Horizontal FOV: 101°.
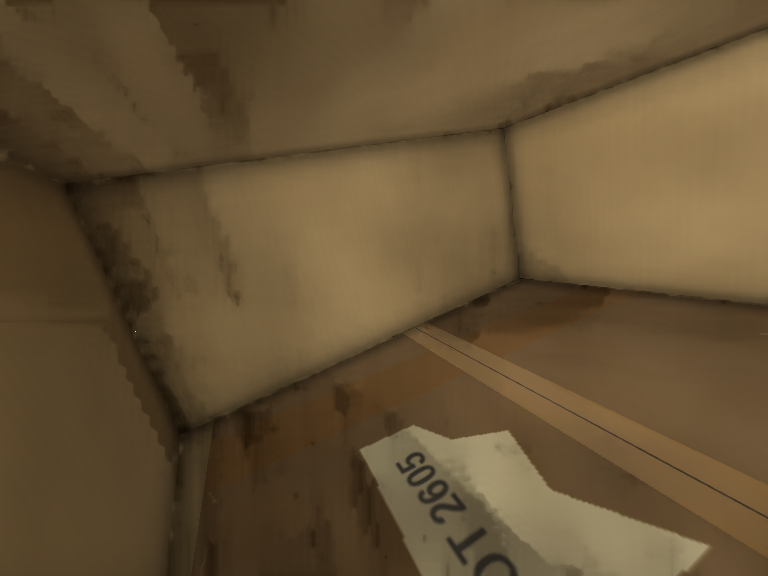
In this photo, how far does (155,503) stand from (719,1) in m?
0.529

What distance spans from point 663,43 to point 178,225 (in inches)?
19.31

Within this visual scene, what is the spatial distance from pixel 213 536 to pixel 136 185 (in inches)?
12.56

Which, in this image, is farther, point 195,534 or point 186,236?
point 186,236

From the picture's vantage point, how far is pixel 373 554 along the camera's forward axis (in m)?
0.192

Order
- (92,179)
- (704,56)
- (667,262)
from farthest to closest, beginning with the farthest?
(667,262) → (704,56) → (92,179)

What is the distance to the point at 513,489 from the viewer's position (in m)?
0.212

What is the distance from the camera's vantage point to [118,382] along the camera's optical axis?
0.247 m

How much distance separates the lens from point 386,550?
19.3 centimetres

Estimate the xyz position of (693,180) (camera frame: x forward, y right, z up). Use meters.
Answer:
(0.373, 0.366, 0.127)

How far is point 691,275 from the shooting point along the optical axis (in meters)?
0.402

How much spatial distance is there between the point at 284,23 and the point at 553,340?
391 mm

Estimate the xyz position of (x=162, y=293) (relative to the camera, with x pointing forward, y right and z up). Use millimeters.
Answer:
(335, -235, -6)

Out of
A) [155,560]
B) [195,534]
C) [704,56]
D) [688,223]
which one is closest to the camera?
[155,560]

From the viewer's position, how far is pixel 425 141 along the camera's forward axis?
47.8 centimetres

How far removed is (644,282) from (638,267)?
0.023m

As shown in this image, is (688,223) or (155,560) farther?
(688,223)

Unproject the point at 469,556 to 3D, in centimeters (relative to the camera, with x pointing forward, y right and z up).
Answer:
(18.0, 4.9, -15.3)

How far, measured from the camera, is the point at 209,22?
120mm

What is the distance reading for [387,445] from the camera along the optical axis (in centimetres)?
27.5

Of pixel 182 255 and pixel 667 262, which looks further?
pixel 667 262

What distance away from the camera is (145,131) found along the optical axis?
21.2cm

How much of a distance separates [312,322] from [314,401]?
10.3 centimetres
